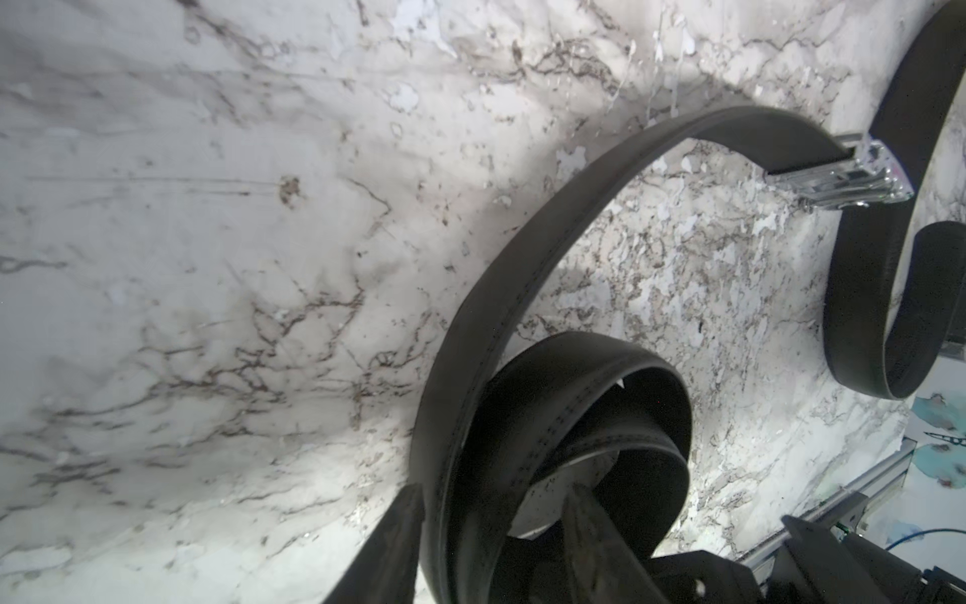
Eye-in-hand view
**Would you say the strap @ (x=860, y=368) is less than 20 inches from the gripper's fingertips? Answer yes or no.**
Yes

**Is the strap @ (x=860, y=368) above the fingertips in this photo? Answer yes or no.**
Yes

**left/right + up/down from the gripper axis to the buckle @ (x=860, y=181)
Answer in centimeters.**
Right: 20.5 centimeters and up: 6.3 centimeters

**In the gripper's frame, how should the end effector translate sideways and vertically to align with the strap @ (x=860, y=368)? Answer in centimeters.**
Right: 30.4 centimeters and down: 7.6 centimeters

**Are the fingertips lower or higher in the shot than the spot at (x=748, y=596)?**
Higher

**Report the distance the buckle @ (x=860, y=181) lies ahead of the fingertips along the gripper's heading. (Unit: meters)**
About 0.132 meters

